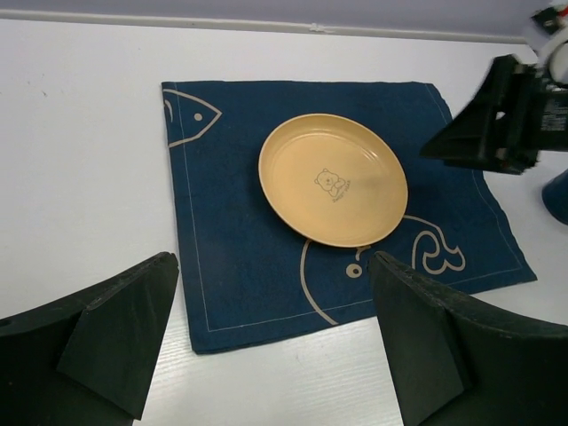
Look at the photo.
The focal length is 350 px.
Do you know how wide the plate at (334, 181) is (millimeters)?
About 198 millimeters
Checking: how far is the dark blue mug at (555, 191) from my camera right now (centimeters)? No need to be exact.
About 52 centimeters
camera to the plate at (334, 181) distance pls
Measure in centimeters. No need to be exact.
About 47 centimeters
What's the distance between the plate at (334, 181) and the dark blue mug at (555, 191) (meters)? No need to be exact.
About 0.35 meters
